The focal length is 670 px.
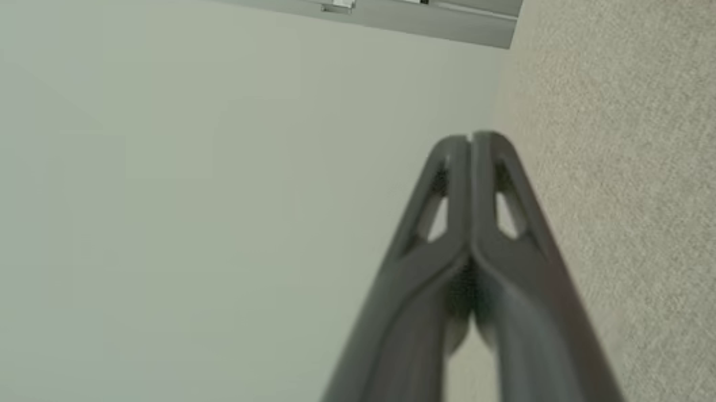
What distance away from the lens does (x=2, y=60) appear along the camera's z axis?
778 mm

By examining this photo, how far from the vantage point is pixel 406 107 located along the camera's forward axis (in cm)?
85.0

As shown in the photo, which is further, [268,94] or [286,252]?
[286,252]

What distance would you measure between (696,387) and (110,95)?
74.0 centimetres

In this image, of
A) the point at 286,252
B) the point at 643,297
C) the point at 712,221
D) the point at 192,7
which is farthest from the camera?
the point at 286,252

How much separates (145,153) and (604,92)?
0.68 metres

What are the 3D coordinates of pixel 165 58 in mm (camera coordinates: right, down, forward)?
(-221, -166, 795)

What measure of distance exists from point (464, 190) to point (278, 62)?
0.75m

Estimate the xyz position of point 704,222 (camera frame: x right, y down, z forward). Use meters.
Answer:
(0.118, 0.008, 0.218)

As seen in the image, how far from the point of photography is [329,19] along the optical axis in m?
0.78

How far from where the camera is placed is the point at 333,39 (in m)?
0.80

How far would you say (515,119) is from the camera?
1.378ft

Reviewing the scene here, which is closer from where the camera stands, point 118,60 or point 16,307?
point 118,60

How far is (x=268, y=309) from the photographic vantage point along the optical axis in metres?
1.01

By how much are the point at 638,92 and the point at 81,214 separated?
785 mm

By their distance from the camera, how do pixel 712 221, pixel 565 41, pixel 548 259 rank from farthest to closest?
pixel 565 41, pixel 712 221, pixel 548 259

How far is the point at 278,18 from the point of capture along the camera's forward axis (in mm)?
779

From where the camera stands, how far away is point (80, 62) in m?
0.79

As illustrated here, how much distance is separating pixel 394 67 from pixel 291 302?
1.259ft

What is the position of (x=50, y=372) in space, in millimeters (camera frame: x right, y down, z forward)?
(-424, 235, 1035)

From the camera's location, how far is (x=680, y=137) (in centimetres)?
23.4

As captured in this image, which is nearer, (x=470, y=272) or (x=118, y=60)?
(x=470, y=272)

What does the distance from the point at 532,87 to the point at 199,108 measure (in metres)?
0.53
